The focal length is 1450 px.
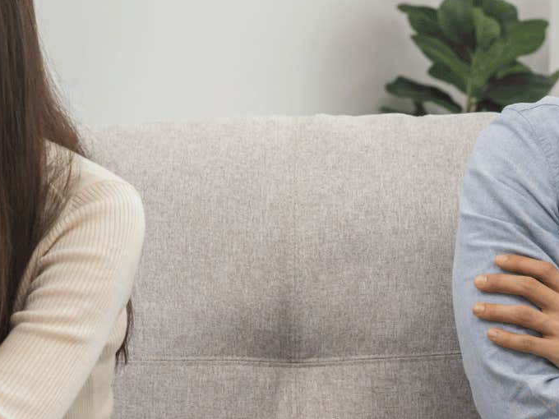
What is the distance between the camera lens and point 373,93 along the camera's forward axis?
3.97m

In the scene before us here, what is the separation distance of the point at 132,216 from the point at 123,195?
3 cm

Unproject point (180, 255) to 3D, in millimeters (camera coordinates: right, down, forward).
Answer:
(-134, 63, 1973)

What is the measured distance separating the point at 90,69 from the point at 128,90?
0.11 metres

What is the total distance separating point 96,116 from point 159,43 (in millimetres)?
251

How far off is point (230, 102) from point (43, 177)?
2.21 meters

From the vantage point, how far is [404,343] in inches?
76.9

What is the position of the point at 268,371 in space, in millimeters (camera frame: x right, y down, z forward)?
(-15, 221, 1971)

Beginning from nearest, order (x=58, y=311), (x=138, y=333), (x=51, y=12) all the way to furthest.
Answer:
(x=58, y=311), (x=138, y=333), (x=51, y=12)

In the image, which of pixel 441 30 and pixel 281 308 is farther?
pixel 441 30

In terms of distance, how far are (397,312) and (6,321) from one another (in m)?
0.62

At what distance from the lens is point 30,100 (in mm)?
1553

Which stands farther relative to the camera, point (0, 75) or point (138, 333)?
point (138, 333)

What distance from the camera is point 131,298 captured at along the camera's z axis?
5.72 ft

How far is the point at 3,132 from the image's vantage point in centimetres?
152

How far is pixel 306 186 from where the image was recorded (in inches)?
79.4

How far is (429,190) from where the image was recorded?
201 centimetres

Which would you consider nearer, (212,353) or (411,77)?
(212,353)

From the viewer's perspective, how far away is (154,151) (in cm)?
204

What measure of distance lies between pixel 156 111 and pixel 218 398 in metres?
1.82

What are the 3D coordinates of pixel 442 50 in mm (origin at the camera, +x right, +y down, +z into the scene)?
(418, -407, 3703)

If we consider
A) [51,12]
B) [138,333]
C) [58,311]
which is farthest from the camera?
[51,12]

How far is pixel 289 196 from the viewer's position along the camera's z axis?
201 cm
